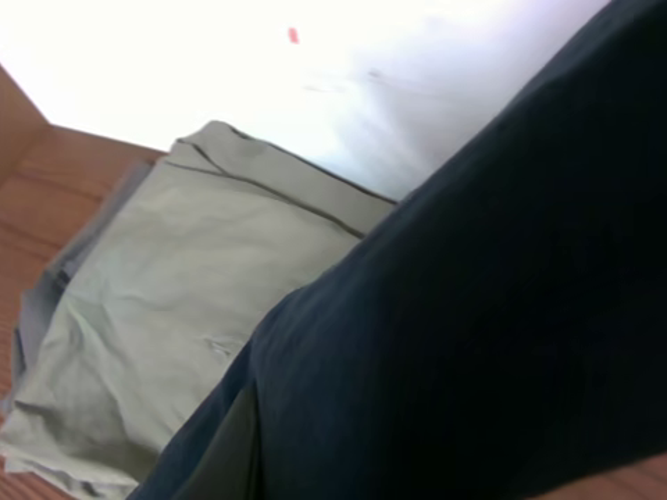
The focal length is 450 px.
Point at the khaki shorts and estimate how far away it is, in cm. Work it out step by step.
Pixel: (181, 300)
Endpoints: (11, 471), (300, 157)
Size in pixels = sqrt((300 - 11)^2 + (471 - 157)^2) = 427 px
Physical size ≈ 30.7 cm
Distance = focal length * physical size / size in pixels = 450 * 30.7 / 427 = 32.4 cm
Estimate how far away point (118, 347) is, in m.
0.327
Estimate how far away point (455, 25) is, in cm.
22.9
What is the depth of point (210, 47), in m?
0.318
